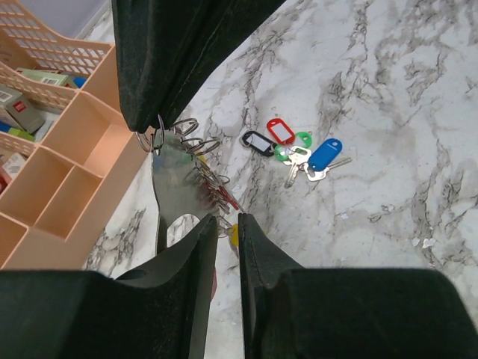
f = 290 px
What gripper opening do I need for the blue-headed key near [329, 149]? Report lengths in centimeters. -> roughly 2.2 cm
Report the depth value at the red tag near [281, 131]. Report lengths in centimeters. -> 35.8 cm, roughly.
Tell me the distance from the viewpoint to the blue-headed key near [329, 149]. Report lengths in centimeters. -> 33.3 cm from the camera.
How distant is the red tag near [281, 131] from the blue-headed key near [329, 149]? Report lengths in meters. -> About 0.063 m, straight-line.
